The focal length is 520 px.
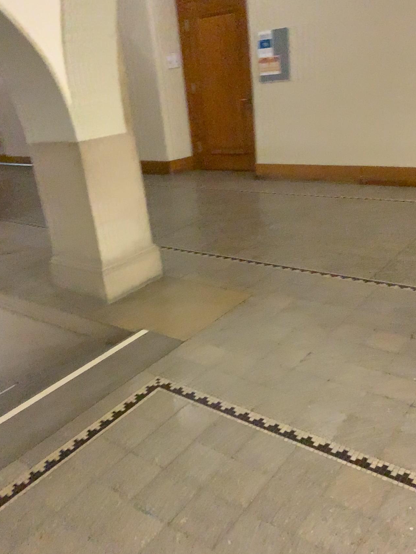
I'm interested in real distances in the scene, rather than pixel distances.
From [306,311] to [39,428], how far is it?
174 cm

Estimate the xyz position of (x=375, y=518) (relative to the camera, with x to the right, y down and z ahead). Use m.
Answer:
(0.58, 0.84, 1.81)

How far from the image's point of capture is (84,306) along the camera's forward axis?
383cm

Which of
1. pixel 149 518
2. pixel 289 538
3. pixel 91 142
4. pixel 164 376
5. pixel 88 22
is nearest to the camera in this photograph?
pixel 289 538

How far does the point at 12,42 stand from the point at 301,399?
2.62 metres

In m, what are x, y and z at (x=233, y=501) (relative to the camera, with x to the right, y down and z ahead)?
(0.09, 0.84, 1.95)

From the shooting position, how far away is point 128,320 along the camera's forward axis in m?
3.49

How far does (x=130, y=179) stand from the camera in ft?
12.5

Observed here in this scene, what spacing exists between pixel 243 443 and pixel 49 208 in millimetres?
2384

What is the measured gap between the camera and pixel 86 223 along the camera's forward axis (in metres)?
3.60

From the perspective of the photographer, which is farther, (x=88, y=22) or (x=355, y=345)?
(x=88, y=22)

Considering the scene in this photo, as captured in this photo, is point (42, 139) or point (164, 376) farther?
point (42, 139)

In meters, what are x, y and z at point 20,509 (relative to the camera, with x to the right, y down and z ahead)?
(-0.73, 0.91, 2.02)

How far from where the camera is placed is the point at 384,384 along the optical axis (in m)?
2.53

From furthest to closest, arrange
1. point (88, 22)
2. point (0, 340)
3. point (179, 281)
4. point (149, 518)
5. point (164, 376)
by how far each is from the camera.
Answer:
point (0, 340)
point (179, 281)
point (88, 22)
point (164, 376)
point (149, 518)

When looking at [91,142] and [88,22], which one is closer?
[88,22]

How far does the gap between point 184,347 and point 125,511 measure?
47.7 inches

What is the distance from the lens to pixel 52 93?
3.25m

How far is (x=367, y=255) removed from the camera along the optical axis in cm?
413

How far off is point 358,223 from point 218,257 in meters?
1.47

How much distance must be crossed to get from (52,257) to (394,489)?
119 inches

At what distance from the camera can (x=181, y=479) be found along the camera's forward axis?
6.82 feet

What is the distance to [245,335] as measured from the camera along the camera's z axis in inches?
123
